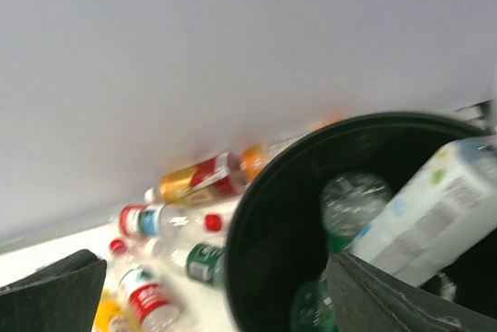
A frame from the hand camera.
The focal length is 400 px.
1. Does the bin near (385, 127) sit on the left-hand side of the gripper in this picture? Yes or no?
no
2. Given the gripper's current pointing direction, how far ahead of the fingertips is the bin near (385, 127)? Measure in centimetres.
That'd be 18.5 centimetres.
